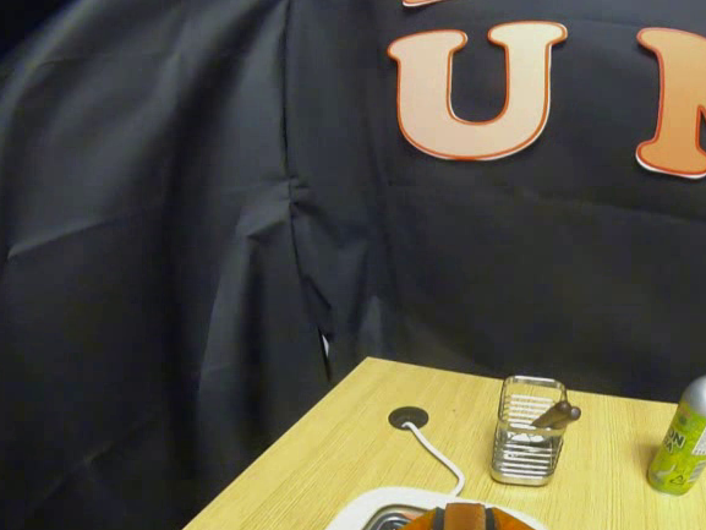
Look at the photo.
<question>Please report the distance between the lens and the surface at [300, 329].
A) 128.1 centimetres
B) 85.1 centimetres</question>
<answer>B</answer>
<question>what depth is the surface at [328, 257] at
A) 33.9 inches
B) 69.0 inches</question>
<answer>A</answer>
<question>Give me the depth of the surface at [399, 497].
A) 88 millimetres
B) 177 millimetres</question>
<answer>B</answer>
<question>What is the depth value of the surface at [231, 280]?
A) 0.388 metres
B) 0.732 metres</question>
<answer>B</answer>
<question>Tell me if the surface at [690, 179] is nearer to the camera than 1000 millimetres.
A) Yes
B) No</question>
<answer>A</answer>
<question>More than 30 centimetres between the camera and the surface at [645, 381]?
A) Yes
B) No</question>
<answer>A</answer>
